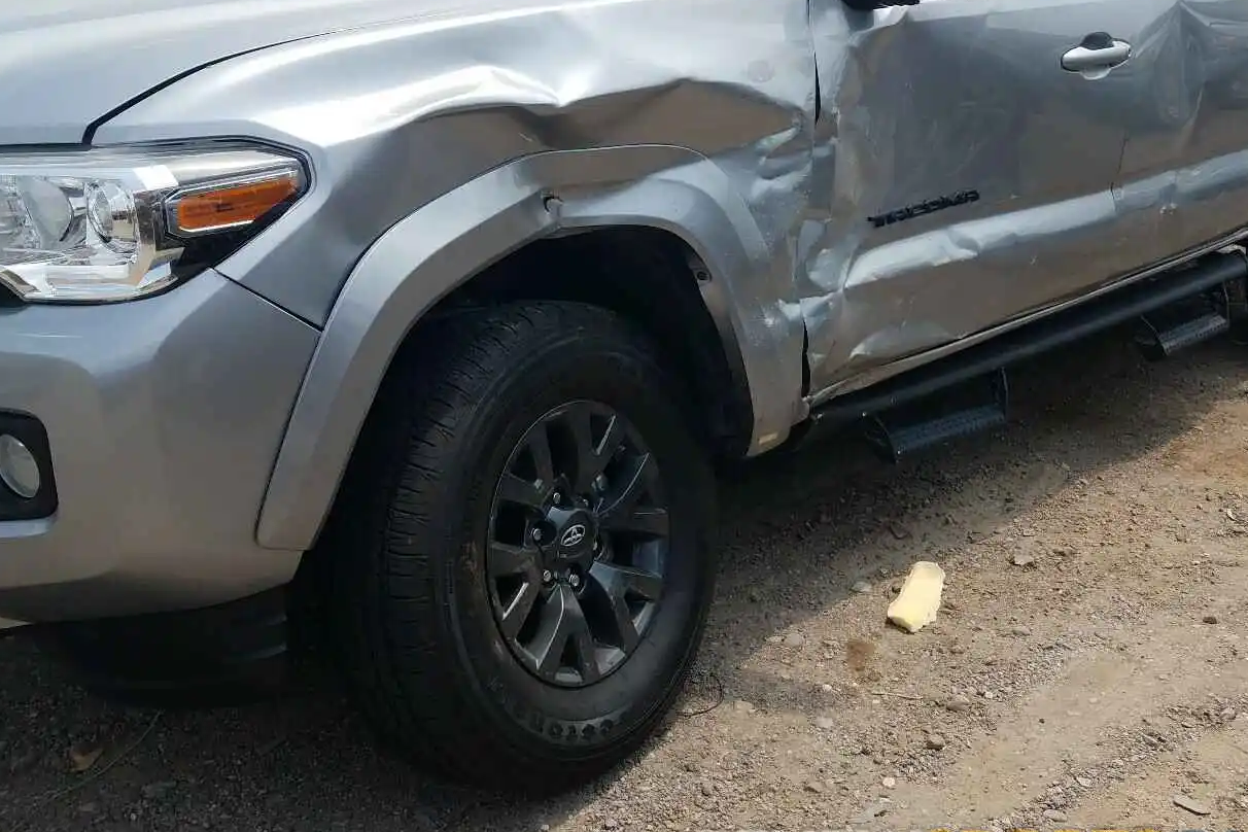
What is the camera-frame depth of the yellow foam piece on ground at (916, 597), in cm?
330.7
